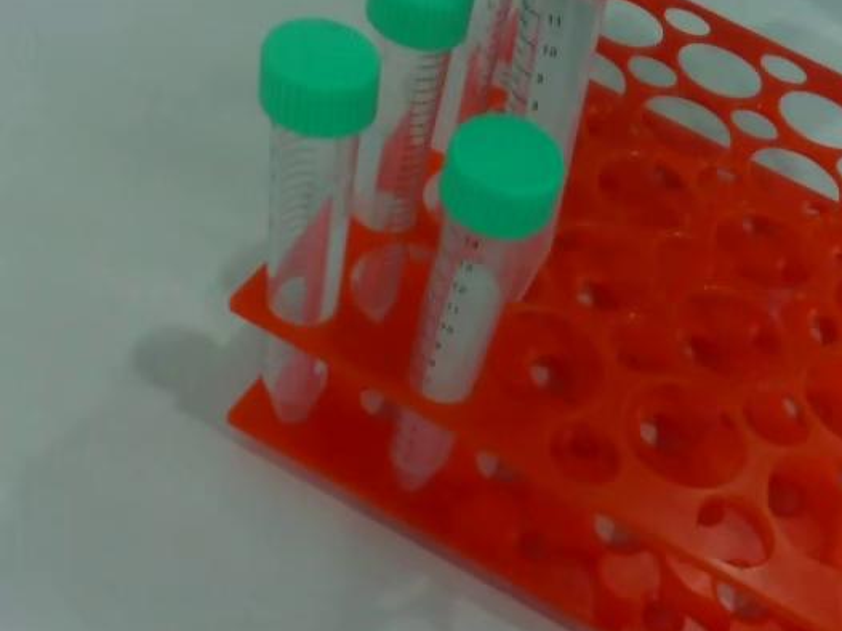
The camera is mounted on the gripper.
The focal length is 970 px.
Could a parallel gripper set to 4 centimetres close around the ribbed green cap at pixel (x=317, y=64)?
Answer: Yes.
